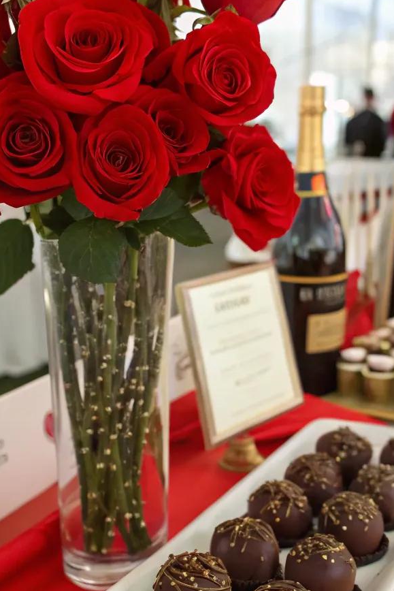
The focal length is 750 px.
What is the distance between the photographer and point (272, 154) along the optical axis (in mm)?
598

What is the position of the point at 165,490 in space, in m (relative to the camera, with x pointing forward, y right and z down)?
(0.70, -0.03, 0.18)

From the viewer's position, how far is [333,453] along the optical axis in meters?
0.82

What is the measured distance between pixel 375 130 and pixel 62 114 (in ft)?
15.0

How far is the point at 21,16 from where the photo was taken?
48 cm

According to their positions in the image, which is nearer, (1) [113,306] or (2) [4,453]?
(1) [113,306]

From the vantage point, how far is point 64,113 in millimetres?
507

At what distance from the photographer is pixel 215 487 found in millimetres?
860

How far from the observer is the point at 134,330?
62cm

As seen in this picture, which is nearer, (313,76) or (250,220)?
(250,220)

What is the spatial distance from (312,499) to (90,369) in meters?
0.27

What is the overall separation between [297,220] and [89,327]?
587mm

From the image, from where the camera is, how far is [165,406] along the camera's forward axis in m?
0.68

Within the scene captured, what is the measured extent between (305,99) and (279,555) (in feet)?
2.28

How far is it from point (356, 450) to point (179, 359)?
0.30 metres

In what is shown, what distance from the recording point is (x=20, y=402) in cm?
80

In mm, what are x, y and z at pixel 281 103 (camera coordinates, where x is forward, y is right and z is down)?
(8717, 980, -2225)

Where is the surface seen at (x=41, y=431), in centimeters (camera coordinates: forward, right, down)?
(83, -17, 15)

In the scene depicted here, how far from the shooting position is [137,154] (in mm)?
509

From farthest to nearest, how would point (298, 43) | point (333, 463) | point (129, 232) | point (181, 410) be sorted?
1. point (298, 43)
2. point (181, 410)
3. point (333, 463)
4. point (129, 232)

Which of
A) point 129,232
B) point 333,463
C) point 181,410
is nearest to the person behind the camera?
point 129,232

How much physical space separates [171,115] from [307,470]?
401 millimetres

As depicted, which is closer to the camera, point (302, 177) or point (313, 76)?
point (302, 177)
